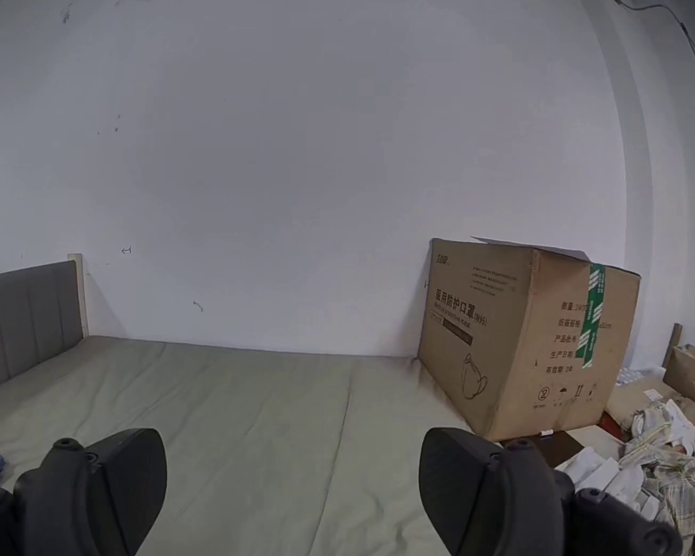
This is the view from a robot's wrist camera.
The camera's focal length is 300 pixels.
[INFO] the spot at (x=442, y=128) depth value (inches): 44.9
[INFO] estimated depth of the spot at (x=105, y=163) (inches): 37.6
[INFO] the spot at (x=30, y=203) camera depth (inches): 34.9
